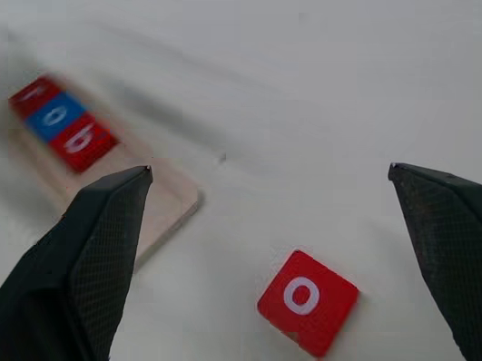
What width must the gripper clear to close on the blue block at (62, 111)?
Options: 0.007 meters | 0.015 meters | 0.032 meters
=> 0.032 meters
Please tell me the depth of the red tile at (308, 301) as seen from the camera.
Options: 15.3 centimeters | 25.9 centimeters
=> 15.3 centimeters
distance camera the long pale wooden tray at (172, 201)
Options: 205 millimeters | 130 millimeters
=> 205 millimeters
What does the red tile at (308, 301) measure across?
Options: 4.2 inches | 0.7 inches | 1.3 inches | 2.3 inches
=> 1.3 inches
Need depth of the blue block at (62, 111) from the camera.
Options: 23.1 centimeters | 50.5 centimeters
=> 23.1 centimeters
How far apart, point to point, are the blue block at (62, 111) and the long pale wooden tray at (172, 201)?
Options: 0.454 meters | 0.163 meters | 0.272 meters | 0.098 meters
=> 0.098 meters
